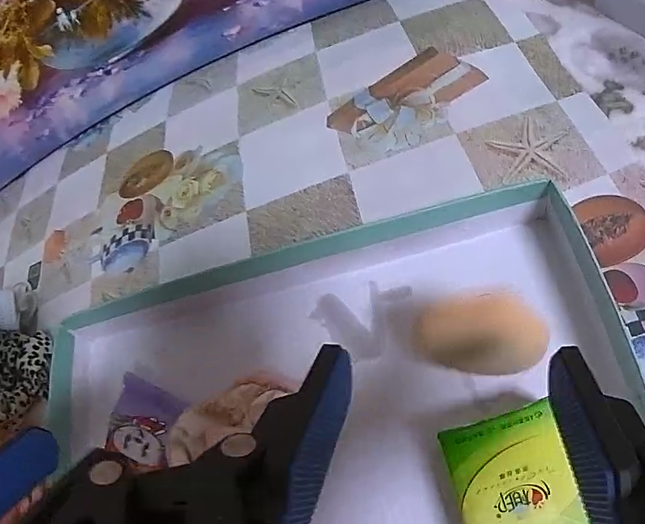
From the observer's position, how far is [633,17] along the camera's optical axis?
9.42 inches

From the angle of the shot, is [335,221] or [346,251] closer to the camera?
[346,251]

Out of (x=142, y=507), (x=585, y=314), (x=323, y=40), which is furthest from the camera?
(x=323, y=40)

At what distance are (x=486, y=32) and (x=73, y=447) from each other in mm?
375

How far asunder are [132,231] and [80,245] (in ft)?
0.189

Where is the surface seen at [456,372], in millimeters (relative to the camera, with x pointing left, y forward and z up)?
(-56, 195, -49)

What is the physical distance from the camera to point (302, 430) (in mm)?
89

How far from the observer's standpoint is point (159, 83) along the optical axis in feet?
1.270

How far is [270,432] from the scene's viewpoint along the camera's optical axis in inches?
3.55

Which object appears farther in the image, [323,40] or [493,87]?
[323,40]

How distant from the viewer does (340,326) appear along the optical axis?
0.224 meters

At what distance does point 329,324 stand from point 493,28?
23.0cm

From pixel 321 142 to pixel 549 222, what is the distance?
14.8 centimetres

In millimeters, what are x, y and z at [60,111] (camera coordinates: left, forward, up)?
(265, 392, 135)

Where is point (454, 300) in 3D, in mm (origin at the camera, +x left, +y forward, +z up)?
(-60, 208, -18)

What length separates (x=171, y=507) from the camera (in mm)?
75

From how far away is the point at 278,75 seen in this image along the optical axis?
1.093ft

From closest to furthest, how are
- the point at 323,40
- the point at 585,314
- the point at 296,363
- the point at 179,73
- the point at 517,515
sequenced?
the point at 517,515 → the point at 585,314 → the point at 296,363 → the point at 323,40 → the point at 179,73

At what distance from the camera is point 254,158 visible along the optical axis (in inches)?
11.79

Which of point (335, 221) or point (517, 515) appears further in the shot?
point (335, 221)

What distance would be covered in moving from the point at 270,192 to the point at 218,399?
0.129 meters

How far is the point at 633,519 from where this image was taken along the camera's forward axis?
2.21 inches

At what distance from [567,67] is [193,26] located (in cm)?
29.7
